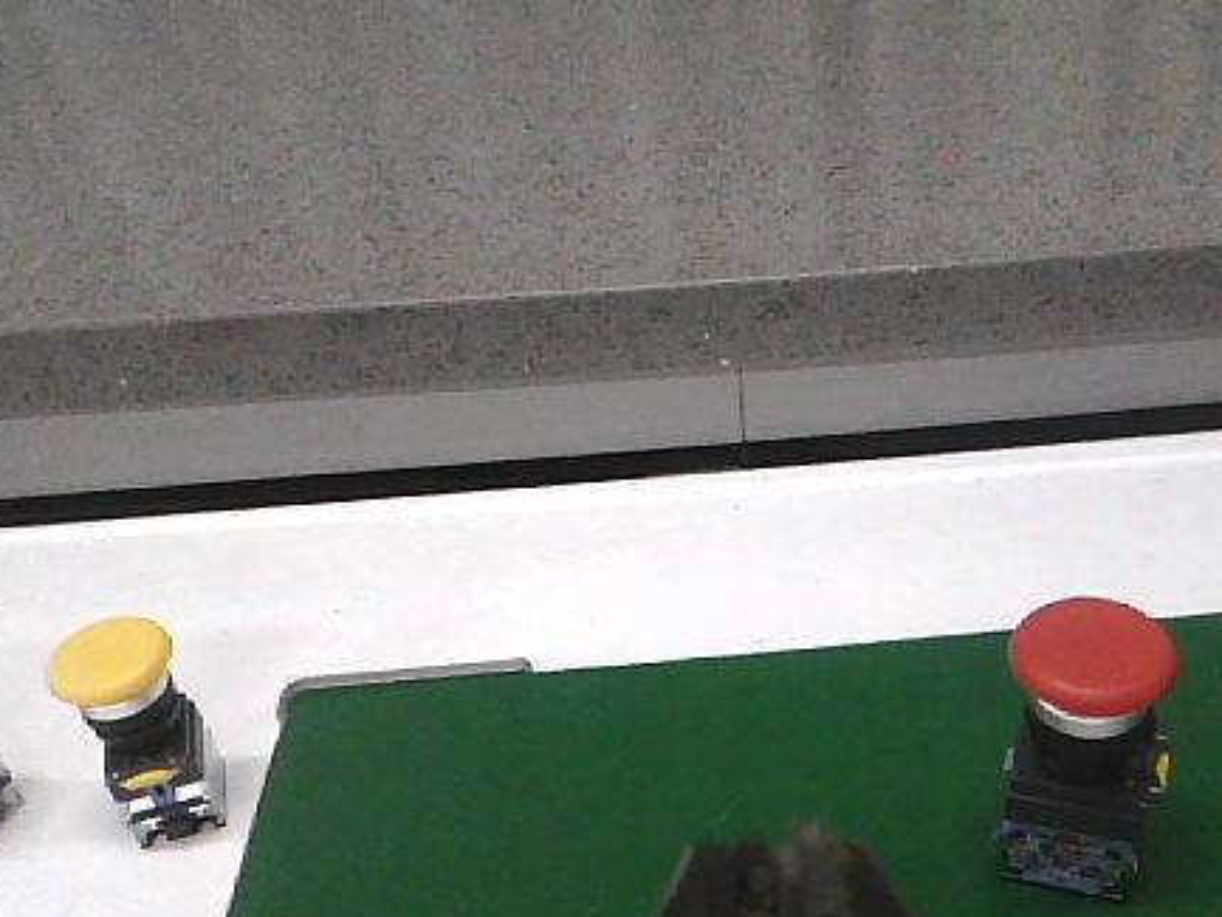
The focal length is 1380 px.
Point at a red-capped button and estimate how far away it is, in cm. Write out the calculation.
Location: (1087, 656)
Edge pixels: (1011, 658), (1175, 658)
Apparent size = 1175 − 1011 = 164 px
Actual size ≈ 3.7 cm
Depth = focal length × actual size ÷ apparent size = 1380 × 3.7 ÷ 164 = 31.1 cm
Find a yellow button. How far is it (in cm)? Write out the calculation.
Location: (108, 664)
Edge pixels: (52, 663), (167, 663)
Apparent size = 167 − 52 = 115 px
Actual size ≈ 3.5 cm
Depth = focal length × actual size ÷ apparent size = 1380 × 3.5 ÷ 115 = 42.0 cm
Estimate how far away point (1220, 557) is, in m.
0.564
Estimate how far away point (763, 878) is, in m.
0.105
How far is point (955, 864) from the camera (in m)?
0.368
